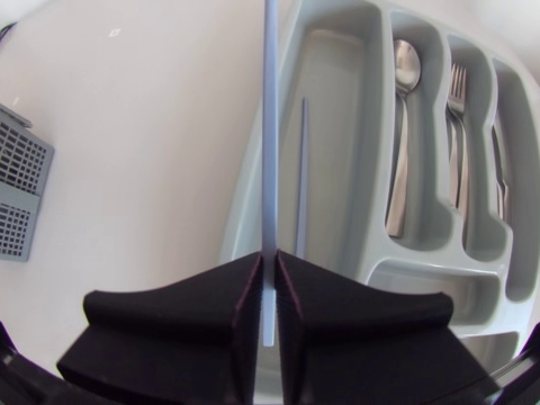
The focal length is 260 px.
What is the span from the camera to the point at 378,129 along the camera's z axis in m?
0.155

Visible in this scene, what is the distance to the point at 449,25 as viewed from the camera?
0.812ft

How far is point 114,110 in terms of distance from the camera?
0.225 metres

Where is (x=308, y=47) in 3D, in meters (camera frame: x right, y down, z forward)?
(0.040, -0.159, 0.228)

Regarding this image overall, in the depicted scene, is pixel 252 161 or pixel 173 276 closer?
pixel 252 161

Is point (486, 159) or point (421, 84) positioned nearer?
point (486, 159)

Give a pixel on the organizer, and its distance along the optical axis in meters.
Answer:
[471, 297], 0.150 meters

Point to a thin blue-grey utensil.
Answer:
(269, 134)

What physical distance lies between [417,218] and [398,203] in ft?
0.071

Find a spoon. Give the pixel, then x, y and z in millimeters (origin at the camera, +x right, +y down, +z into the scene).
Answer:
(405, 124), at (125, -71, 204)

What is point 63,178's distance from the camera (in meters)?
0.211

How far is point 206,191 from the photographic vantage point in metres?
0.201

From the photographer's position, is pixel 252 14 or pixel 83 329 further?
pixel 252 14

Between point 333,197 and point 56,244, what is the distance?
0.276 meters

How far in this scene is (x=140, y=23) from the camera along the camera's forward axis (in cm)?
25.9

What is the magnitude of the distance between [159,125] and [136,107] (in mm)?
41

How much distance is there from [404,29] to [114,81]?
32.7 centimetres

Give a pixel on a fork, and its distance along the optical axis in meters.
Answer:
(457, 124), 0.200 meters

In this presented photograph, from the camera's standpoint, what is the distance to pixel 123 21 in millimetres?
264

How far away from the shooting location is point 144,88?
22.9 cm

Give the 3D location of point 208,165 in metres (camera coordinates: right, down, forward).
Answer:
(-0.051, -0.030, 0.206)
